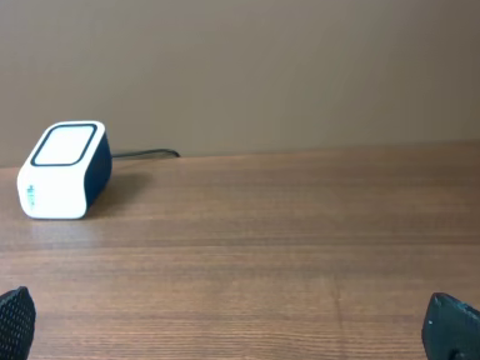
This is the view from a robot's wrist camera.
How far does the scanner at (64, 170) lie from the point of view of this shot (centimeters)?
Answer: roughly 49.1 centimeters
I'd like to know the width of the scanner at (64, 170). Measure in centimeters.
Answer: roughly 11.0 centimeters
